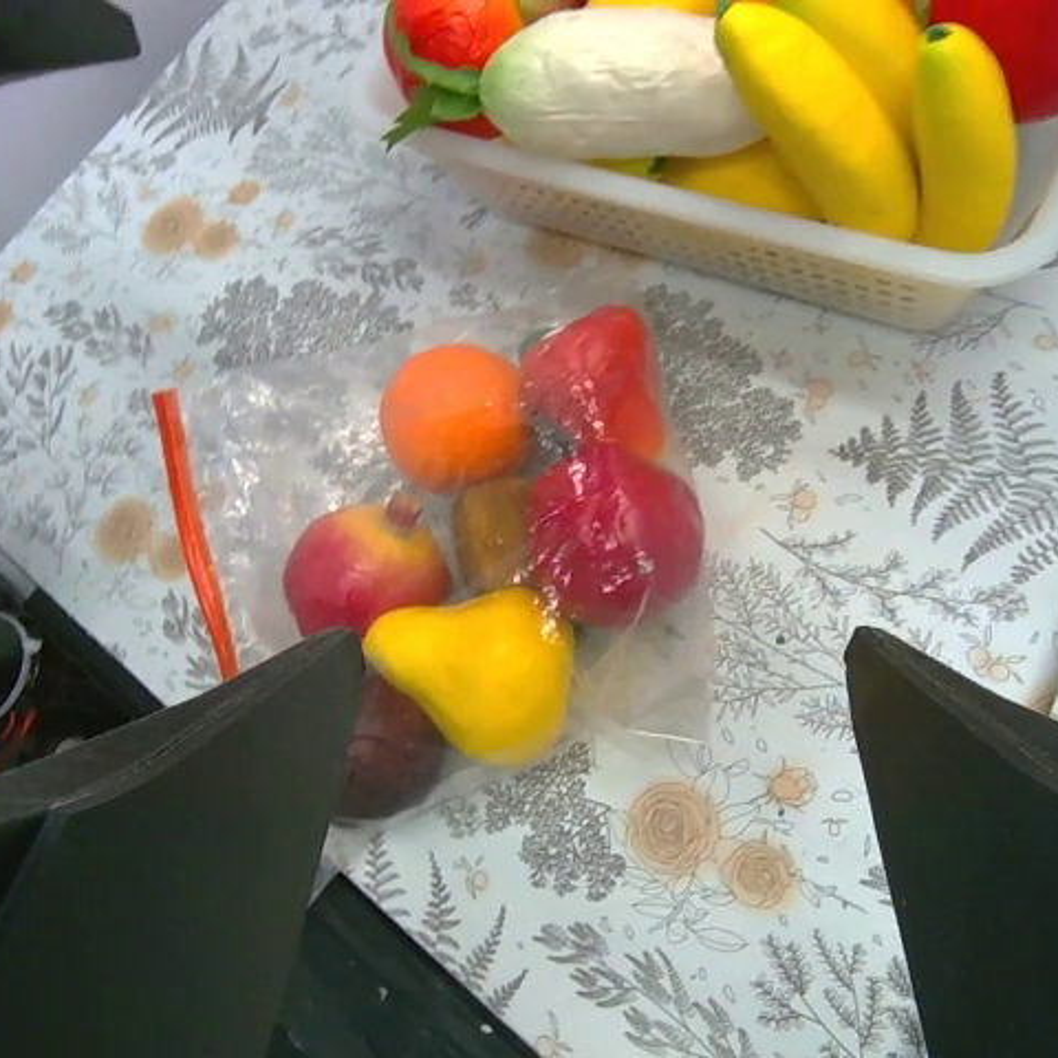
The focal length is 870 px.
(1) Check this for me: is the red fruit near [616, 519] narrower than 200mm? (yes/no)
Solution: yes
(2) Moving the white slatted plastic basket near [884, 270] toward the red fruit near [616, 519]: up or down, as seen in the picture?
Solution: down
(3) Which horizontal direction in the frame leads the red fruit near [616, 519] to the white slatted plastic basket near [884, 270]?
Solution: right
